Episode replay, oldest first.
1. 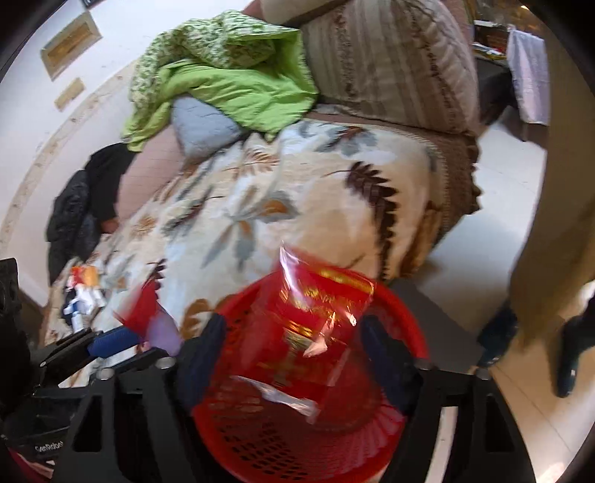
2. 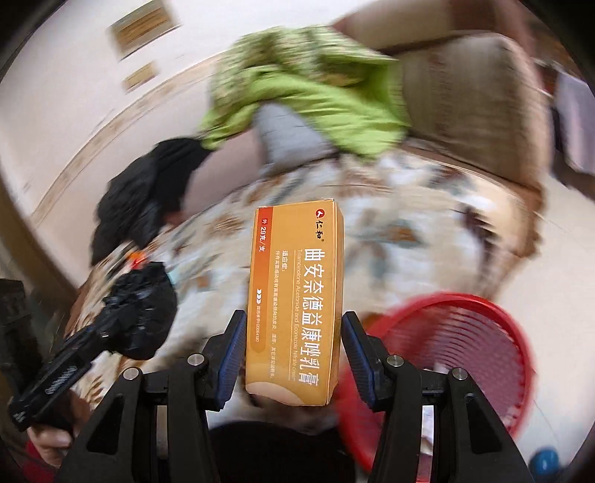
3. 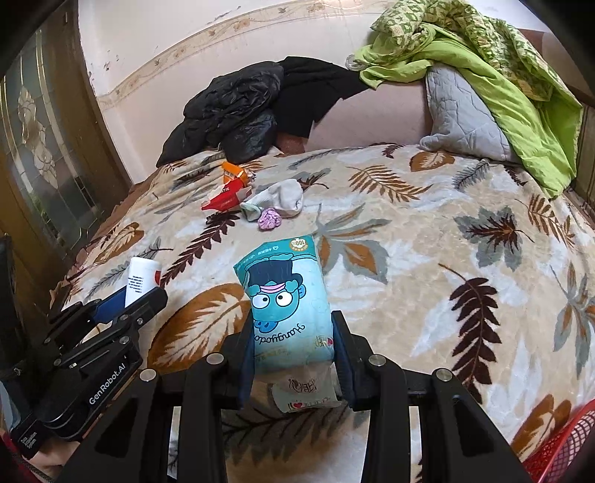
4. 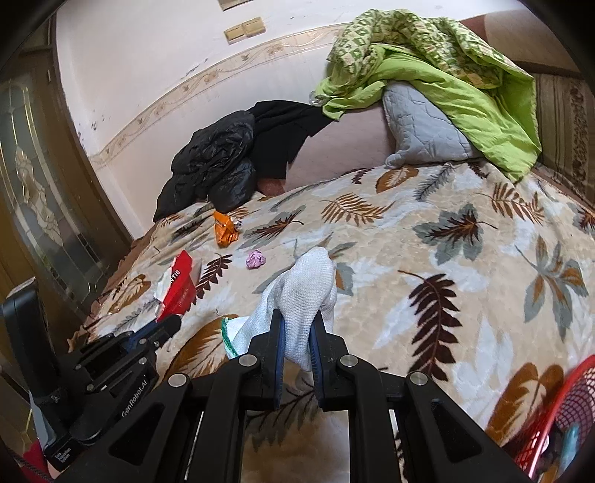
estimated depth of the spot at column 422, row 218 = 336 mm.
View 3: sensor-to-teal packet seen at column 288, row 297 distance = 108 mm.
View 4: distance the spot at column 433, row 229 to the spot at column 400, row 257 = 87 mm.
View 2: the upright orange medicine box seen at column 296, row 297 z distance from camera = 107 mm.
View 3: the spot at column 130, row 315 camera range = 125 mm.
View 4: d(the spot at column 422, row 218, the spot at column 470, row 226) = 87 mm.
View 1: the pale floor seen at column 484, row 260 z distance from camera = 532 mm.
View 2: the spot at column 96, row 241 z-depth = 736 mm.
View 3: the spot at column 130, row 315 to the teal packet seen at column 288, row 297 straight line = 114 mm.
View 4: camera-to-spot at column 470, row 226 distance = 281 mm.
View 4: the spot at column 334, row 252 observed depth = 351 mm.
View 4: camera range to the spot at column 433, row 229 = 309 mm.
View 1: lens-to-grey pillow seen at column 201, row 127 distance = 584 mm.
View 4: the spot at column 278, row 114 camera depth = 722 mm.
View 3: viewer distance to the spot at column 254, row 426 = 141 mm.
